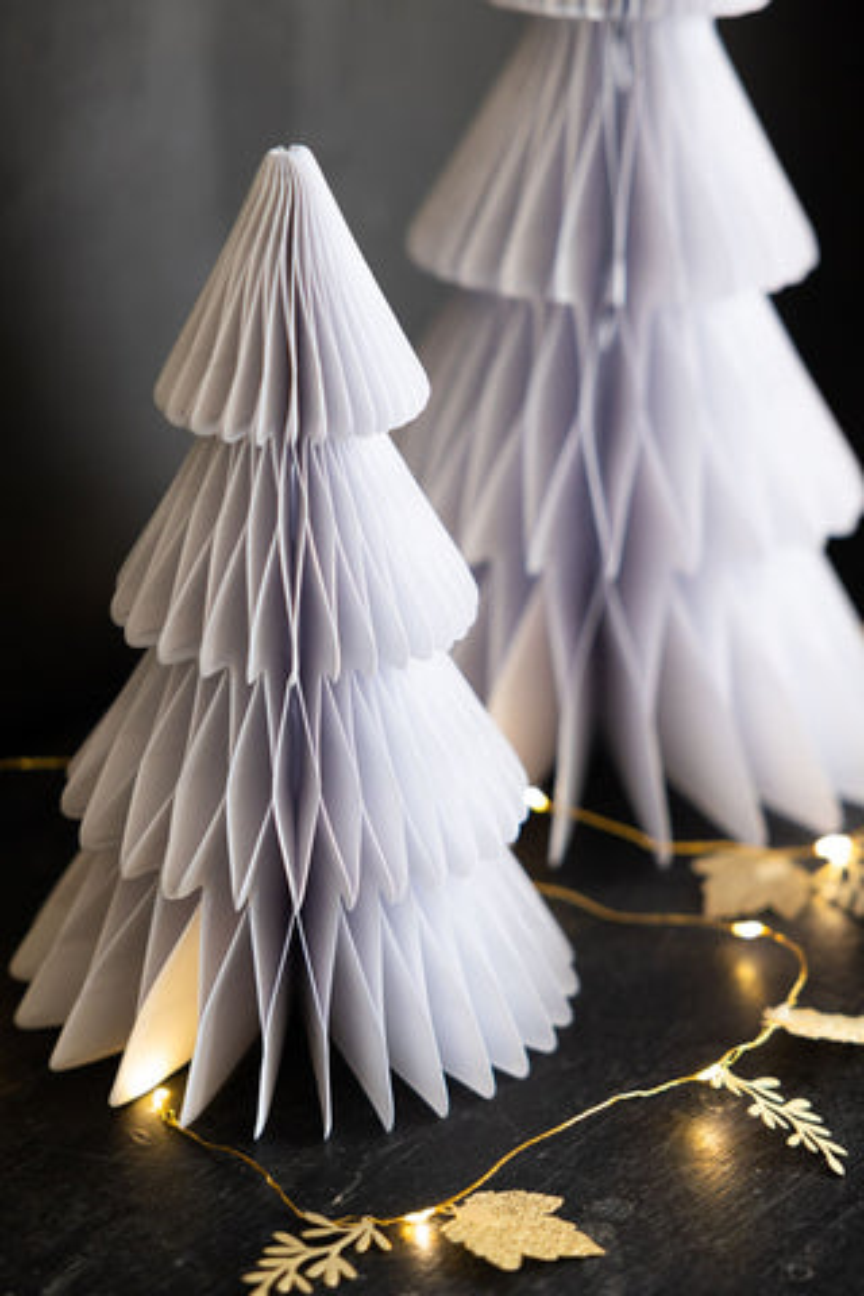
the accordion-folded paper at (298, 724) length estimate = 21.5 cm.
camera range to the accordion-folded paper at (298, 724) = 62.9 cm.
